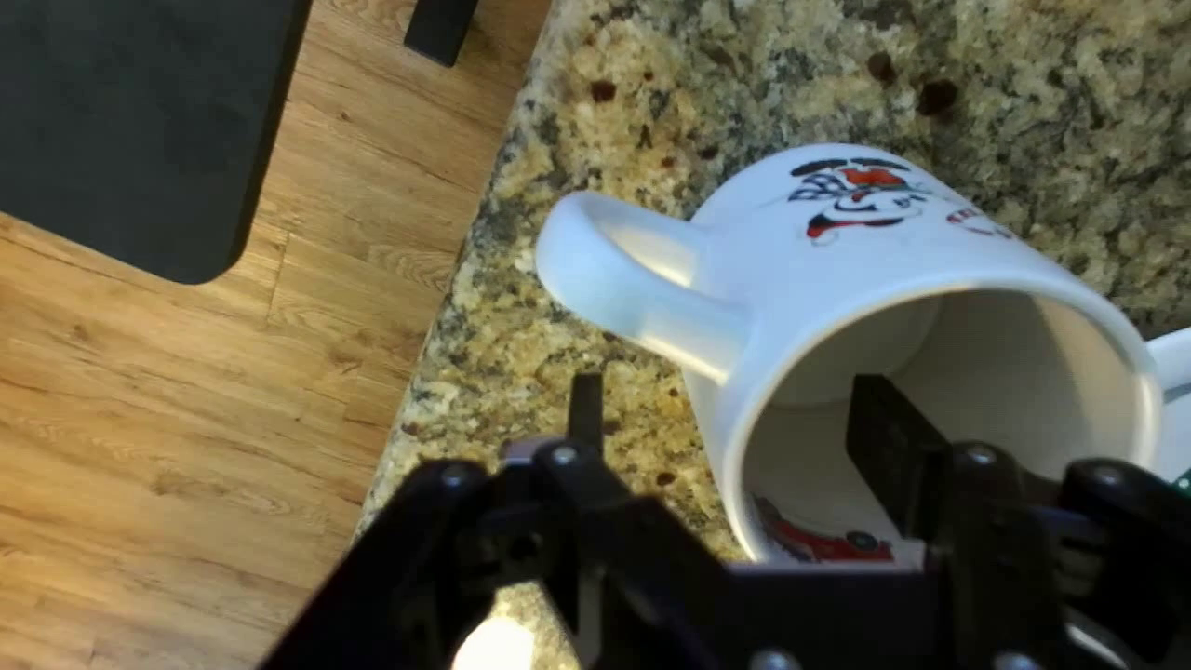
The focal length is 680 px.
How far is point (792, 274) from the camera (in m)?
0.143
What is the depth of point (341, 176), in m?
1.050
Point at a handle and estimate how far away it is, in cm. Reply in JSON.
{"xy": [692, 327], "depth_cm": 14.1}
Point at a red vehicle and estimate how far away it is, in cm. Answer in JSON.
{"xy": [812, 547], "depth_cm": 16.7}
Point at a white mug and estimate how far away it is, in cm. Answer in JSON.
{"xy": [837, 273], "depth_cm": 13.4}
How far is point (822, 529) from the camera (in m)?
0.177
